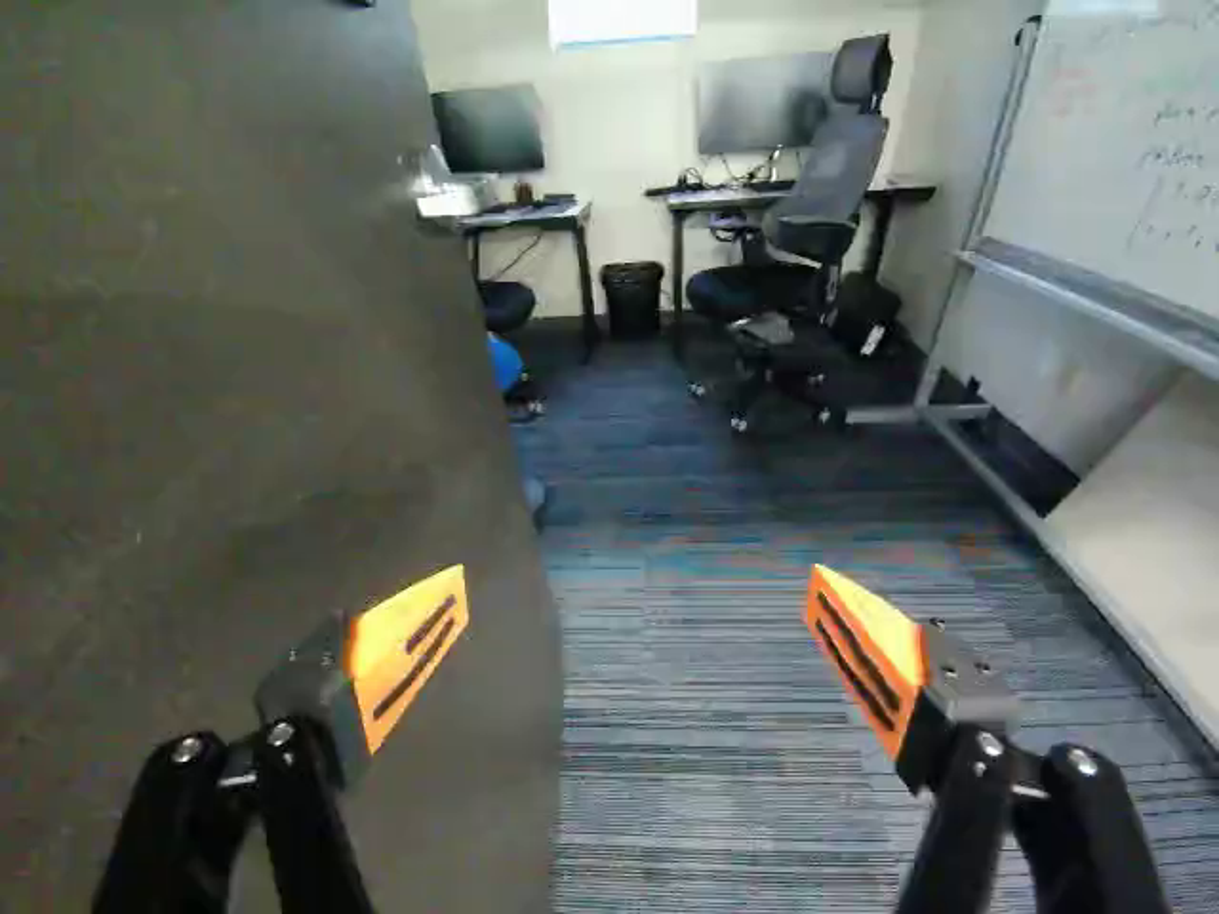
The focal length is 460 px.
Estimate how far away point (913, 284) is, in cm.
231.1
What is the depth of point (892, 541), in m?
1.367
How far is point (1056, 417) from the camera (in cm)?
147.0
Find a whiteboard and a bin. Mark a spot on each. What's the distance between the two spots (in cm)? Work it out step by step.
Whiteboard: pixel (1107, 191), depth ≈ 96.4 cm
Bin: pixel (633, 284), depth ≈ 264.5 cm
Difference across the image ≈ 112.6 cm
Depth difference = 264.5 - 96.4 = 168.1 cm
Straight-line distance = sqrt(difference across the image^2 + depth difference^2) = sqrt(112.6^2 + 168.1^2) = 202.3 cm
